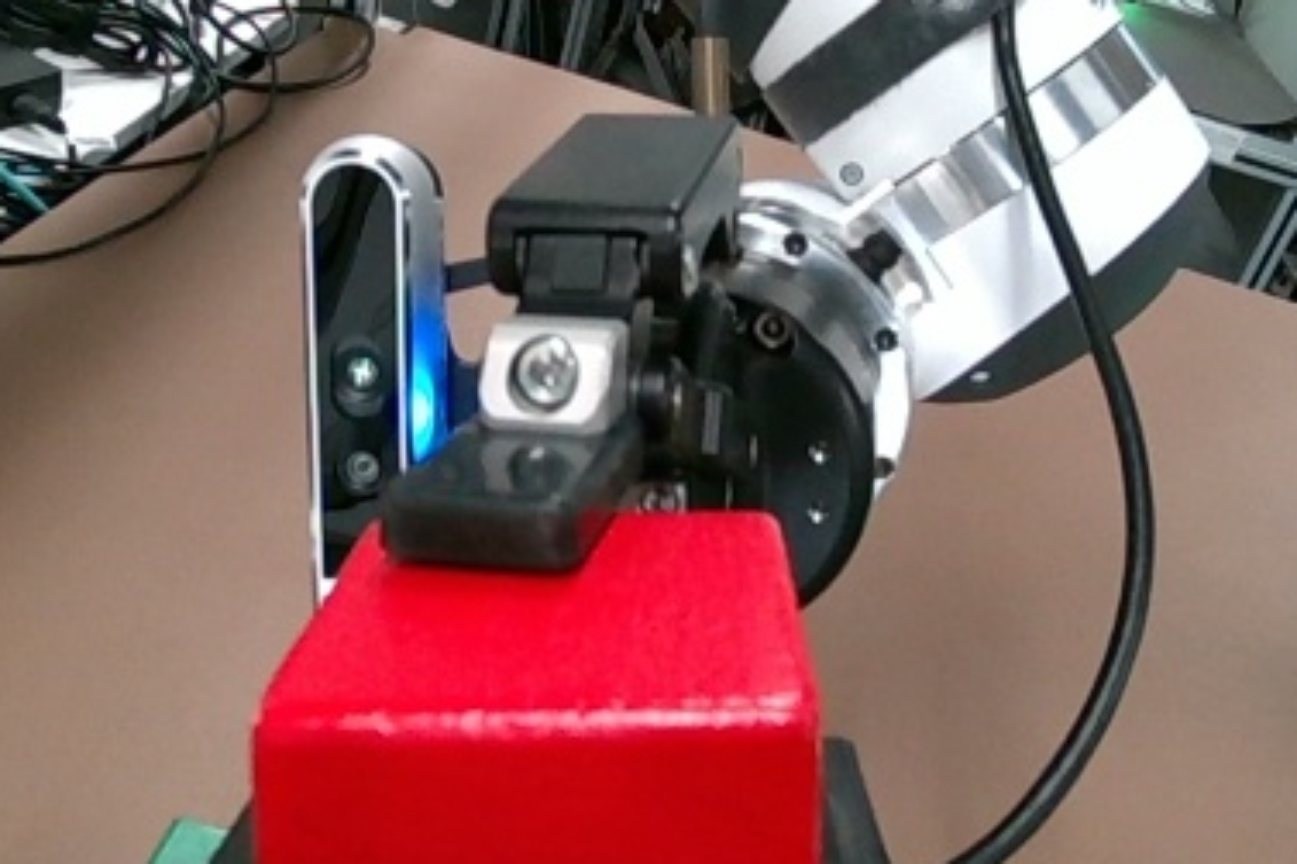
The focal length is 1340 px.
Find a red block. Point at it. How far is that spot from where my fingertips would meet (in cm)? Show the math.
Where the fingertips would meet: pixel (566, 808), depth: about 16.4 cm
Red block: pixel (545, 786), depth: about 10.6 cm
Forward = object depth - fingertip depth = 10.6 - 16.4 = -5.8 cm
Right of the fingertips: about 0.2 cm
Down from the fingertips: about -2.4 cm
Distance = sqrt(forward^2 + right^2 + down^2) = sqrt((-5.8)^2 + 0.2^2 + (-2.4)^2) = 6.3 cm
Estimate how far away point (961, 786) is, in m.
0.667
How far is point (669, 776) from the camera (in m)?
0.107
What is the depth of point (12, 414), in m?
0.736
